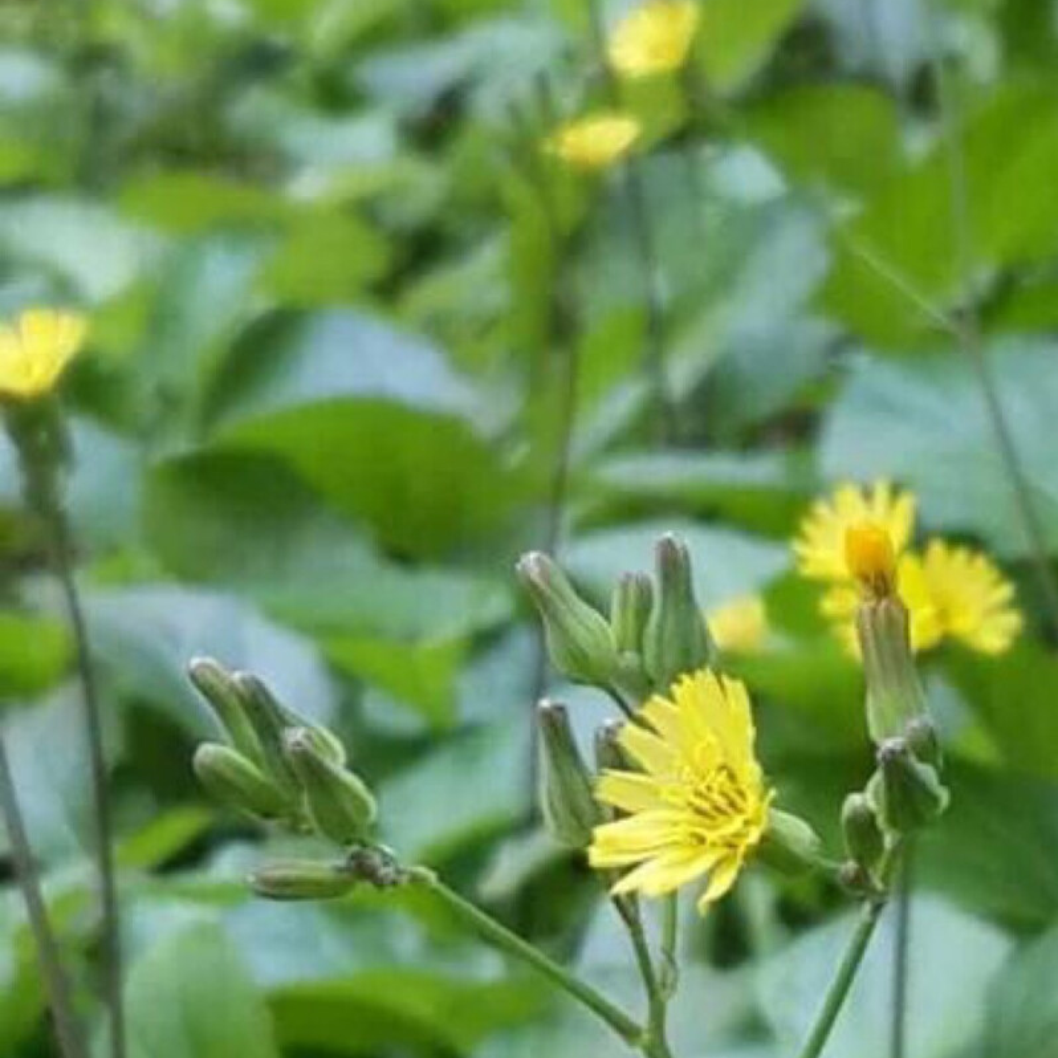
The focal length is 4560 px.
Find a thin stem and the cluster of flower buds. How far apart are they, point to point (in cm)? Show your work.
Thin stem: pixel (524, 951), depth: about 21.5 cm
Cluster of flower buds: pixel (281, 780), depth: about 22.2 cm
Difference in the image plane: about 1.5 cm
Depth difference = 22.2 - 21.5 = 0.7 cm
Straight-line distance = sqrt(difference in the image plane^2 + depth difference^2) = sqrt(1.5^2 + 0.7^2) = 1.7 cm
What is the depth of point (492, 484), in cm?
43.7
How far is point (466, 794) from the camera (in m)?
0.379
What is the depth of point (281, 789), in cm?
22.2
